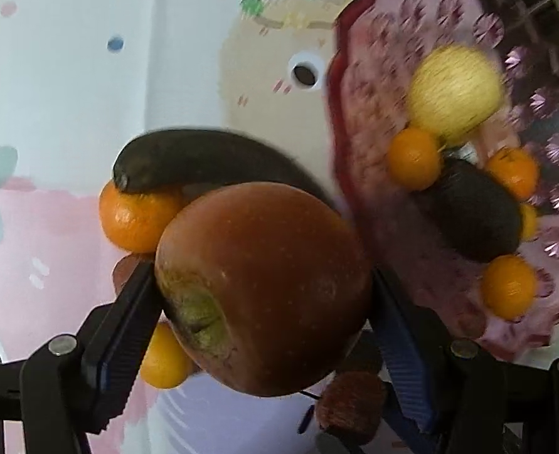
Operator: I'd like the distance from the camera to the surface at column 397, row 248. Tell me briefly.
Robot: 21.6 cm.
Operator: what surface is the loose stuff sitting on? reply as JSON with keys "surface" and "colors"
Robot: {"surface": "printed cloth or sheet", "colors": ["white", "pink", "beige", "pale purple"]}
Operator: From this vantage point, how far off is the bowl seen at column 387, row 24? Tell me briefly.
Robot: The camera is 21.8 cm from the bowl seen at column 387, row 24.
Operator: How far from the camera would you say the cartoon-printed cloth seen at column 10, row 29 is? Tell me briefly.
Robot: The depth is 18.6 cm.
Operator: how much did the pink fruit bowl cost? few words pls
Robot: Can't tell from a photo.
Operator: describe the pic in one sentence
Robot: A gripper's dark fingers are around a large reddish-brown apple-like fruit, above a pastel printed surface with other fruit, next to a dark pink openwork bowl holding more fruit.
